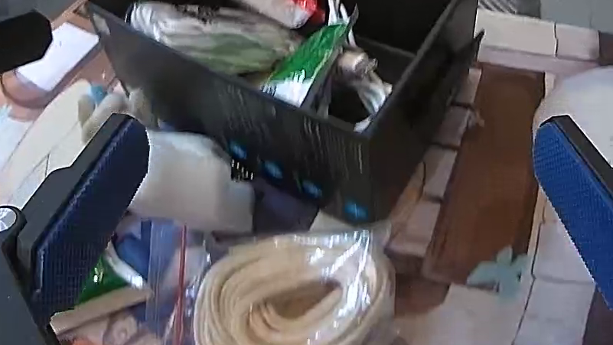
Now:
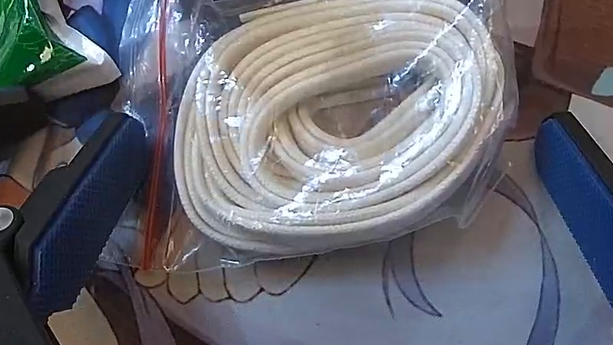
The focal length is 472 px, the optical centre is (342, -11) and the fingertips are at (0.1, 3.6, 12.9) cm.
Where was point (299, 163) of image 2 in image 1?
[265, 332]
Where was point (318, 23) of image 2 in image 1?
[273, 257]
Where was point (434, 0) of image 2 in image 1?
[340, 242]
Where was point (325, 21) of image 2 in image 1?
[277, 256]
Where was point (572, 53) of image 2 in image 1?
[453, 256]
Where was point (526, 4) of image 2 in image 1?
[423, 226]
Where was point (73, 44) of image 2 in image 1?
[119, 270]
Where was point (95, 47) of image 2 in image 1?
[134, 273]
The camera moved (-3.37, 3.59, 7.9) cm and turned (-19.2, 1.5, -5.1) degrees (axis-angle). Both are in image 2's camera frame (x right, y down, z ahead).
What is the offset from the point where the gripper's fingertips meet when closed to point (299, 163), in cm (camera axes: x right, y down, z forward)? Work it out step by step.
Same point in image 1: (265, 332)
Lens distortion: too large to triangulate
Depth by eye ≈ 9.5 cm
Right of the camera ≈ -0.9 cm
Down from the camera ≈ 3.7 cm
From the fingertips = (right, down, depth) - fingertips = (-0.9, 3.7, 9.5) - (0.1, 3.6, 12.9) = (-1.0, 0.1, -3.4) cm
Would closing now pinch that exact spot? maybe
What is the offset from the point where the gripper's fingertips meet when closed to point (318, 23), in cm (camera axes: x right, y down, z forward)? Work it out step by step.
Same point in image 1: (273, 257)
Lens distortion: too large to triangulate
Depth by eye ≈ 11.2 cm
Right of the camera = (x - centre x) * depth / focal length = (318 - 342) * 11.2 / 472 = -0.6 cm
Down from the camera = (y - centre y) * depth / focal length = (23 - (-11)) * 11.2 / 472 = 0.8 cm
From the fingertips = (right, down, depth) - fingertips = (-0.6, 0.8, 11.2) - (0.1, 3.6, 12.9) = (-0.7, -2.8, -1.7) cm
Would closing now pinch that exact spot? no
